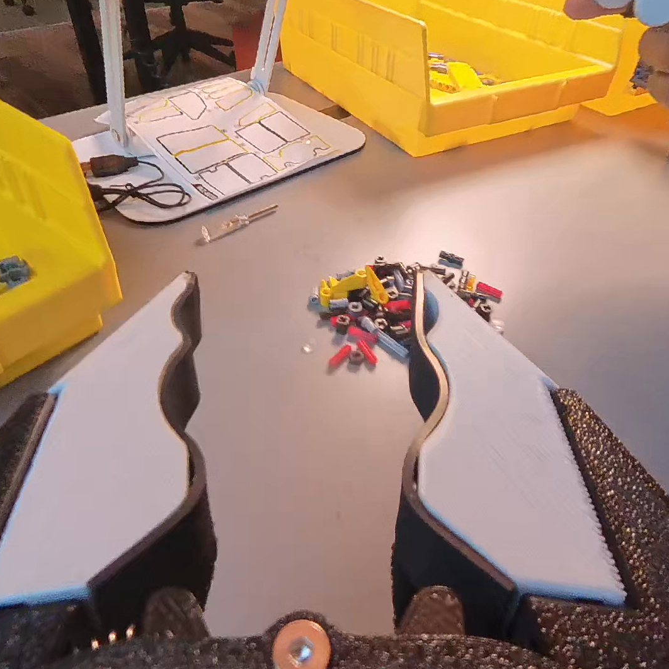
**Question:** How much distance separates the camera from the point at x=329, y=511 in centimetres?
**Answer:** Roughly 20.5 centimetres

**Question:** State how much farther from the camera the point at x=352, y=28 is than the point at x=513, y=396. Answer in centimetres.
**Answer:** Roughly 33.5 centimetres

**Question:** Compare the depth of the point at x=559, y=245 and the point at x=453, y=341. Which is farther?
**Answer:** The point at x=559, y=245

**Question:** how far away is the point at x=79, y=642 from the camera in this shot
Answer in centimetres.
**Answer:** Roughly 5.7 centimetres

